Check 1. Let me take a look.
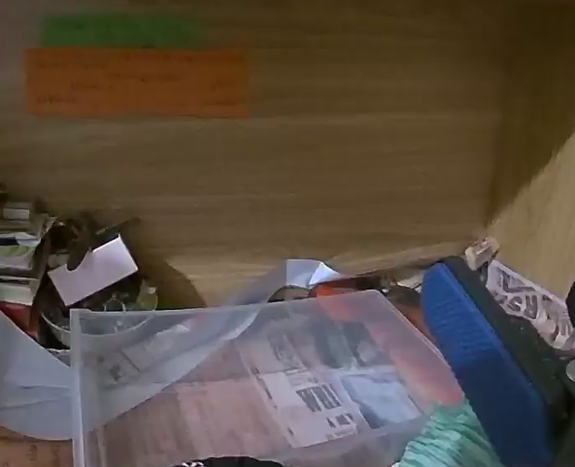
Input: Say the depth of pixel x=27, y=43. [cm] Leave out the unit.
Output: 37.9
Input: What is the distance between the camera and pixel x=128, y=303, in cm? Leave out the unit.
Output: 43.6
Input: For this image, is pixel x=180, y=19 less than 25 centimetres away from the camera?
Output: No
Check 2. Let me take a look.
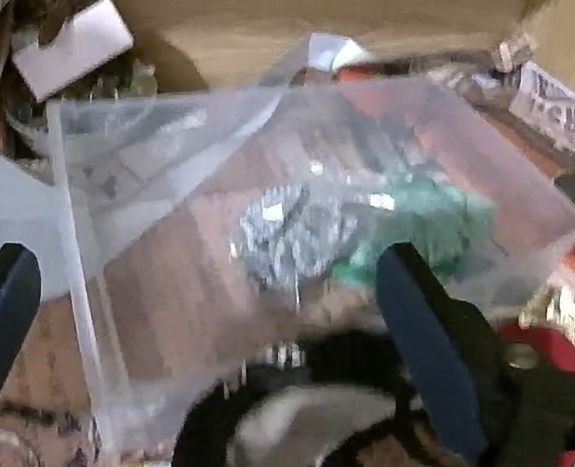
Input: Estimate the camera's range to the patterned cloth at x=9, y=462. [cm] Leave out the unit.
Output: 18.7
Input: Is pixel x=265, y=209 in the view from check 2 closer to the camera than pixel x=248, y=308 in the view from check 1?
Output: Yes
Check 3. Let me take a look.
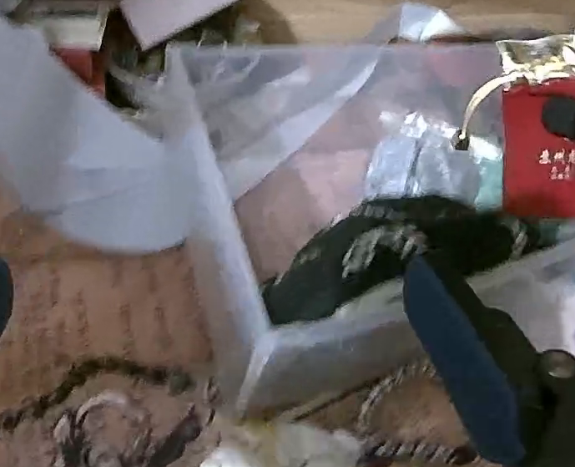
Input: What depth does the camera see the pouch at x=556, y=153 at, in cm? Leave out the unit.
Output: 22.3
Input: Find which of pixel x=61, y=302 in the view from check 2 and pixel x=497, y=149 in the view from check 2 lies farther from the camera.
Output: pixel x=497, y=149 in the view from check 2
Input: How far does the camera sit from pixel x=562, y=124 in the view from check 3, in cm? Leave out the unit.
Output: 21.5
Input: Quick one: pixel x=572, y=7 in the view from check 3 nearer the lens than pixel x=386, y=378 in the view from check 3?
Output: No
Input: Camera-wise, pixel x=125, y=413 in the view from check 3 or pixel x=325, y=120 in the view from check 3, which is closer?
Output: pixel x=125, y=413 in the view from check 3
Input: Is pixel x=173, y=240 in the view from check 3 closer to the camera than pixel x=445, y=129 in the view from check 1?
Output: Yes
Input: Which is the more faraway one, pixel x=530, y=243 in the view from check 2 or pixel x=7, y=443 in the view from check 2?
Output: pixel x=530, y=243 in the view from check 2
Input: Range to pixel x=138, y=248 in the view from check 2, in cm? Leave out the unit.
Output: 28.3
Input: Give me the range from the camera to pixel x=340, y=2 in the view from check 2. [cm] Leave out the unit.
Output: 40.7
